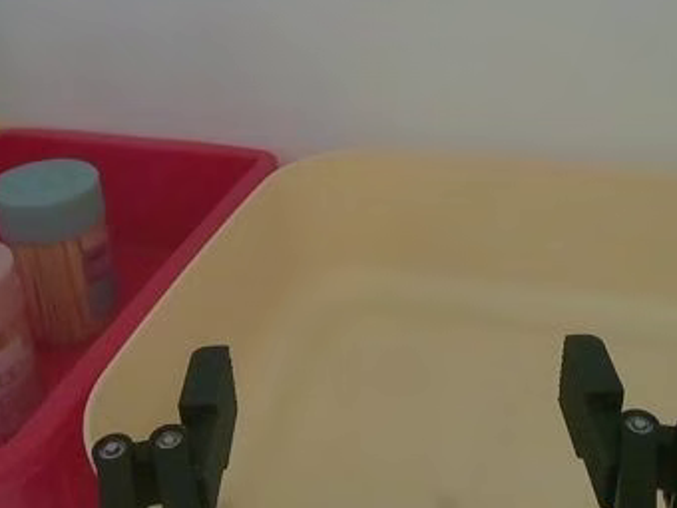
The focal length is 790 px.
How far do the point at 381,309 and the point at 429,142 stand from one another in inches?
3.59

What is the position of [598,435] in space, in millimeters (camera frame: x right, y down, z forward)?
(51, 35, 153)

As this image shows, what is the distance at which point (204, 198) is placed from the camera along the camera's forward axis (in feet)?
1.43

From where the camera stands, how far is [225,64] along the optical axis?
1.399 ft

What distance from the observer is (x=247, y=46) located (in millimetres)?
417

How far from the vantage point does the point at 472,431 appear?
337mm

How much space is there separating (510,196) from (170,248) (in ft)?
0.64

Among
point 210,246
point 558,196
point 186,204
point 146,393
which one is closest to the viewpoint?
point 146,393

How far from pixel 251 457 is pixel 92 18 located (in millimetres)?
260

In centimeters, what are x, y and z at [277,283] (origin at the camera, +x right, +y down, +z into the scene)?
(-3.0, 1.4, 39.3)

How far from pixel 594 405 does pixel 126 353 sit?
160mm

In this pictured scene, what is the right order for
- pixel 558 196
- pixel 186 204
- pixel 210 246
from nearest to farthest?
1. pixel 210 246
2. pixel 558 196
3. pixel 186 204

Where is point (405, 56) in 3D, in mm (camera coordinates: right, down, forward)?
(34, -100, 390)

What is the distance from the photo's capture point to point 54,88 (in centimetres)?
46.2

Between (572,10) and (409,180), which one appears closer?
(572,10)

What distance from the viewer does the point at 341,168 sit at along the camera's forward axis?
0.40 metres

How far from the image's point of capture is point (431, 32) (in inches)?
14.93

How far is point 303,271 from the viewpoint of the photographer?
16.34 inches

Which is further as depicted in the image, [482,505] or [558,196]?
[558,196]

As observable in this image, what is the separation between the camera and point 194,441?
155 millimetres

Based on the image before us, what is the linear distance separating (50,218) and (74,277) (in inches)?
1.33

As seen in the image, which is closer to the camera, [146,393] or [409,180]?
[146,393]

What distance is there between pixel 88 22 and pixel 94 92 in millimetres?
41
